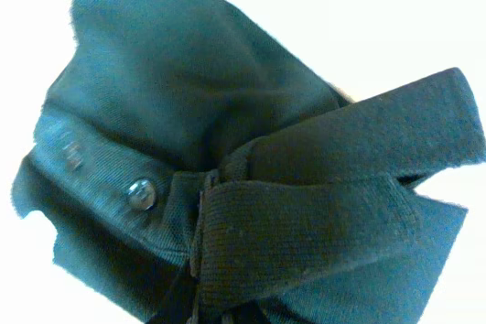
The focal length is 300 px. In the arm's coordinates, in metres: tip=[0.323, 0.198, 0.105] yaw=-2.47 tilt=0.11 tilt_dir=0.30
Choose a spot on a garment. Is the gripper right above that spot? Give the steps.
Garment: pixel (241, 131)
Going straight down, the gripper lands at: (226, 153)
Error right in the image ≈ 0.009 m
Error up in the image ≈ 0.024 m
Image right, in the arm's axes = (cos(yaw), sin(yaw)) = (cos(-2.47), sin(-2.47)) = (-0.783, -0.622)
Image up, in the arm's axes = (-sin(yaw), cos(yaw)) = (0.622, -0.783)
Move = error right × image right + error up × image up = 0.009 × (-0.783, -0.622) + 0.024 × (0.622, -0.783) = (0.008, -0.024) m
Goal = tip + move = (0.323, 0.198) + (0.008, -0.024) = (0.331, 0.174) m
Distance to move = √(0.008² + (-0.024)²) = 0.025 m
Lined up (within 0.02 m)? 0.025 ≥ 0.02, so no
